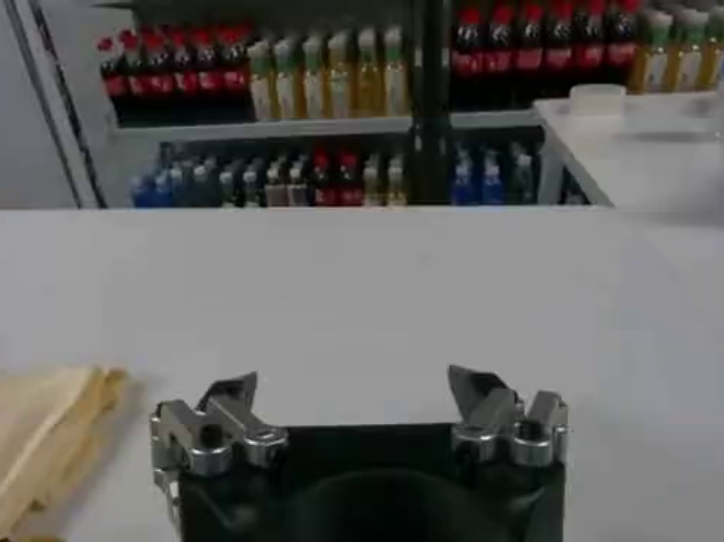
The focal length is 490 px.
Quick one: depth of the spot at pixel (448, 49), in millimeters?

1145

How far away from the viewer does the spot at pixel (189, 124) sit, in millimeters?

1351

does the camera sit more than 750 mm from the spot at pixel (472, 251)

no

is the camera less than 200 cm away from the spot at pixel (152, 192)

yes

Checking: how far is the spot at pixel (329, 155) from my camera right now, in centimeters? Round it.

144

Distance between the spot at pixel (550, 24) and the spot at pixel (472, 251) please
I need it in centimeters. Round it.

94

